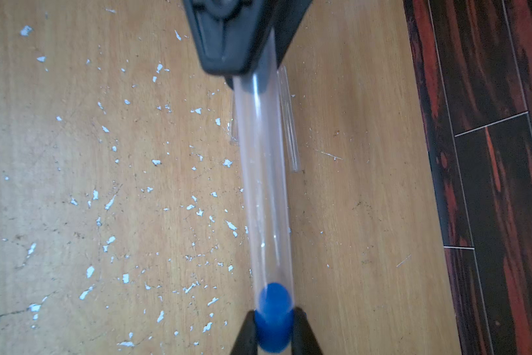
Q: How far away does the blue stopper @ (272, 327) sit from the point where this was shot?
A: I'd estimate 8.3 cm.
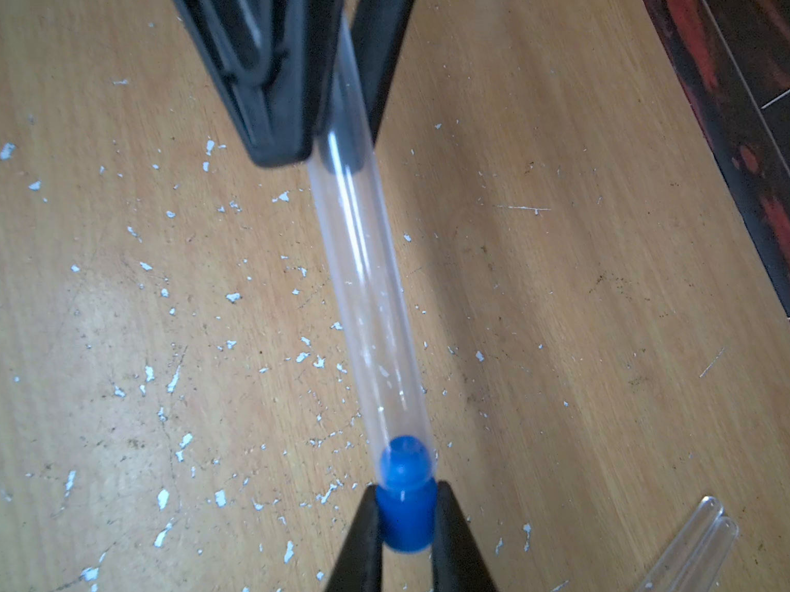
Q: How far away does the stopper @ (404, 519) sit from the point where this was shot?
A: I'd estimate 8.3 cm.
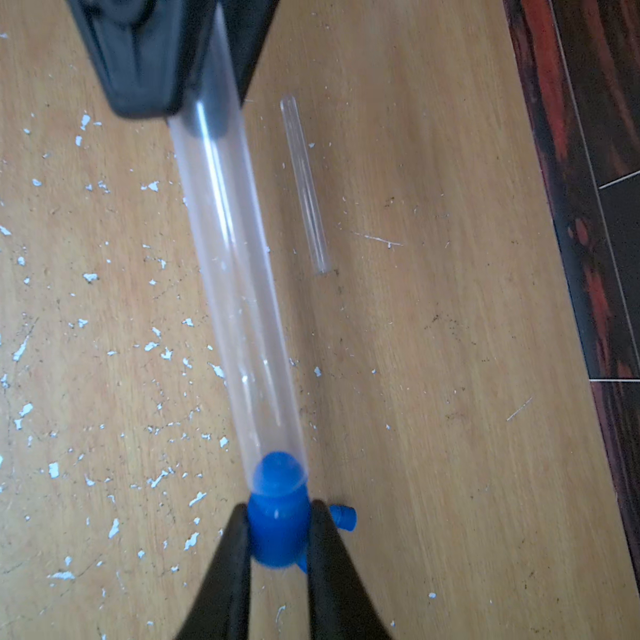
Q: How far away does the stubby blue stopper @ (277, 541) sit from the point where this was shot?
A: I'd estimate 8.5 cm.
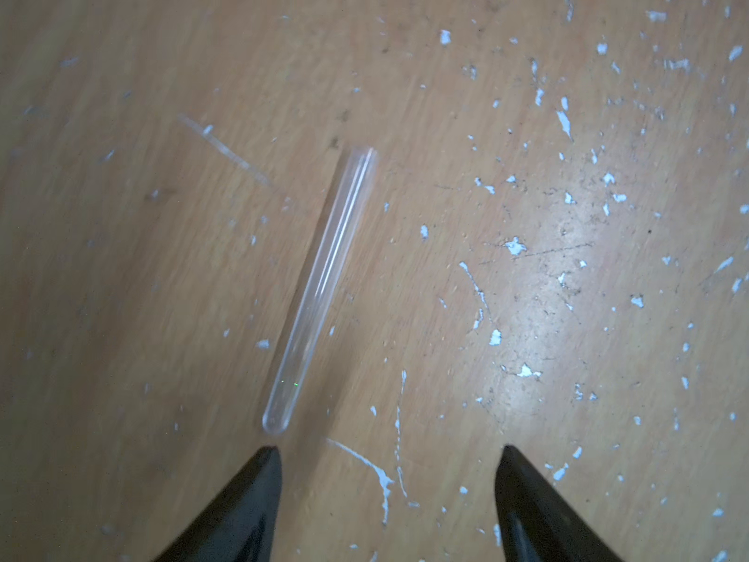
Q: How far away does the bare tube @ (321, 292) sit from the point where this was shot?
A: I'd estimate 17.5 cm.
